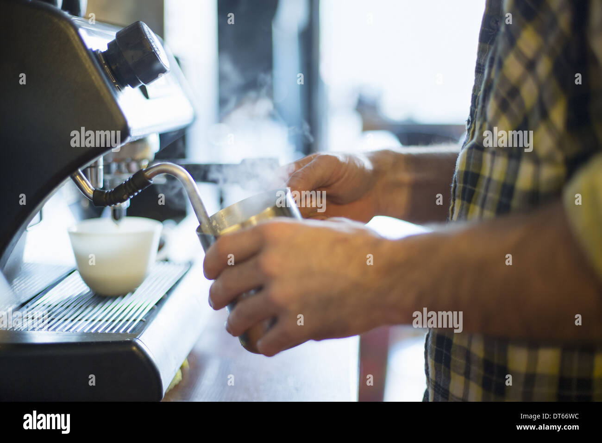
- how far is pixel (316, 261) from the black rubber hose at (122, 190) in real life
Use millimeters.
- 211 millimeters
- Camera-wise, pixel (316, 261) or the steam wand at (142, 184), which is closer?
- pixel (316, 261)
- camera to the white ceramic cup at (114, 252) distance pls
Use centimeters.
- 73.3 centimeters
